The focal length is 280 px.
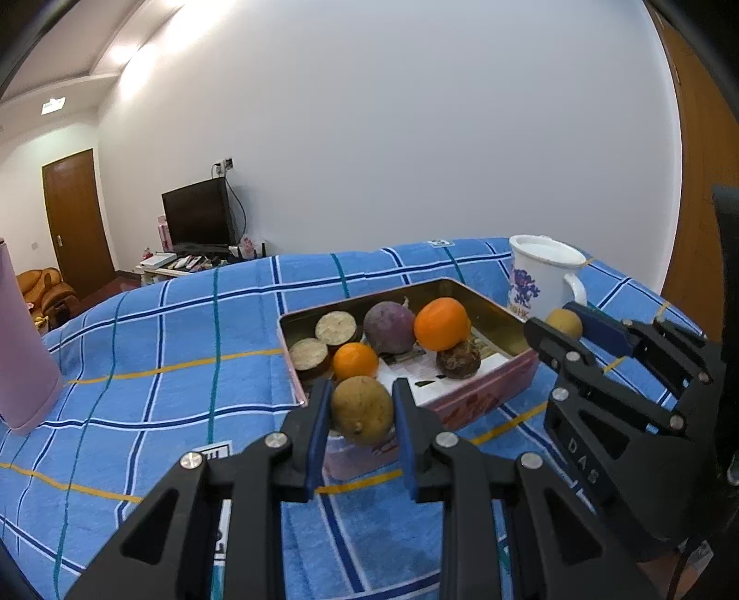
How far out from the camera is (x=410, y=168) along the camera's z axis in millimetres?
1099

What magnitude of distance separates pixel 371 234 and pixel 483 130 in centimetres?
72.2

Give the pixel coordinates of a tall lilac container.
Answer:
[23,351]

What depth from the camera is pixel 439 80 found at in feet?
2.743

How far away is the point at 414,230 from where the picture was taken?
4.049ft

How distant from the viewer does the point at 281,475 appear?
2.65 inches

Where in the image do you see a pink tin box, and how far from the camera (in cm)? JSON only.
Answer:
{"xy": [485, 393], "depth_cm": 18.1}

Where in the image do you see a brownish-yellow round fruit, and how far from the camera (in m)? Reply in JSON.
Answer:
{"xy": [361, 409], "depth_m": 0.103}

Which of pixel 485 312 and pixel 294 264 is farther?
pixel 294 264

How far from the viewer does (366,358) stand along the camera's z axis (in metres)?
0.224

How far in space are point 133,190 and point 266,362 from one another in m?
3.165

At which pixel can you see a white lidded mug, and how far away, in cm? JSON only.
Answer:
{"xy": [545, 277], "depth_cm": 25.1}

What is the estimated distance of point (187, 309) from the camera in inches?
11.50

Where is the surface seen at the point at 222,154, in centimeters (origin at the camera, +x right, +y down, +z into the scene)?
(-88.4, -102.6, 142.5)

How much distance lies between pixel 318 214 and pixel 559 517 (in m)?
1.493

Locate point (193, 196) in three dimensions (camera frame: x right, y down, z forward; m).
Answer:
(-1.105, -0.782, 1.500)

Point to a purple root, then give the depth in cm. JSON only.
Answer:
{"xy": [389, 327], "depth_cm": 24.3}

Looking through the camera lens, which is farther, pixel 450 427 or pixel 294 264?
pixel 294 264

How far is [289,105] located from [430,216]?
944 millimetres

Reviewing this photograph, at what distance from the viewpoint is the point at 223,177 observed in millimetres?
1382

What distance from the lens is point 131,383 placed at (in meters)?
0.229

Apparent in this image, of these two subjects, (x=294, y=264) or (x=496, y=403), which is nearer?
(x=496, y=403)
